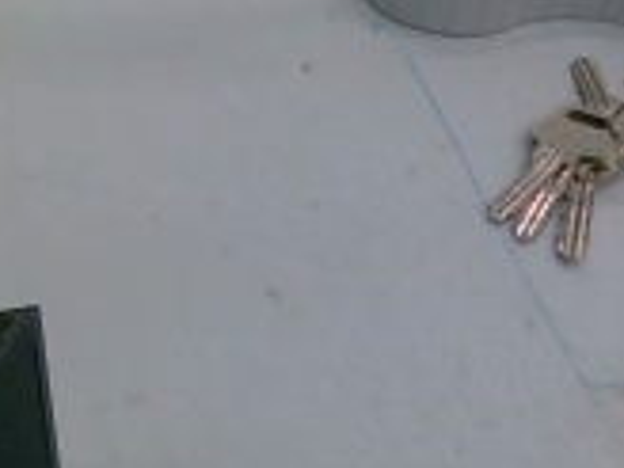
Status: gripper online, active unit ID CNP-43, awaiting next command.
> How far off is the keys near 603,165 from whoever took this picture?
22.7 centimeters
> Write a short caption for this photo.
Keys on a pale surface
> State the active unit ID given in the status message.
CNP-43
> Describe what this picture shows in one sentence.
A bunch of metal keys lies on a pale, lightly marked surface near a thin blue line, with a grey curved-edged object at the top and a dark object at the lower left edge.
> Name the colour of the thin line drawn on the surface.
Blue
